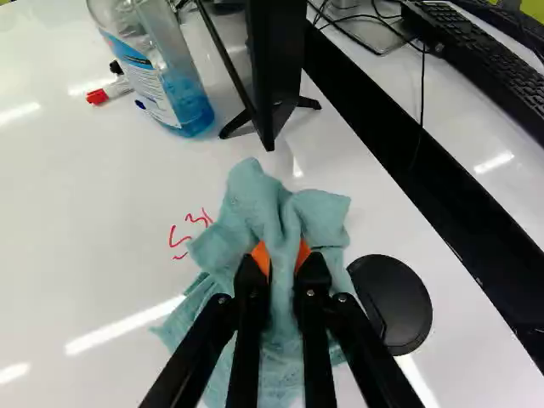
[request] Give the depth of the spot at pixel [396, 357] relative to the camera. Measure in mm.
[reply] 178 millimetres
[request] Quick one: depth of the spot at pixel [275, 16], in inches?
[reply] 5.0 inches
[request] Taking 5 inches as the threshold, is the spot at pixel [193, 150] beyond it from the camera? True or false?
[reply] true
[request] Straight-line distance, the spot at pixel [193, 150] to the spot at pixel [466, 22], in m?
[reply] 0.546 metres
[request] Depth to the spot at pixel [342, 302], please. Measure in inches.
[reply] 4.7 inches
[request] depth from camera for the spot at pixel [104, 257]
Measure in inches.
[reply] 8.4 inches
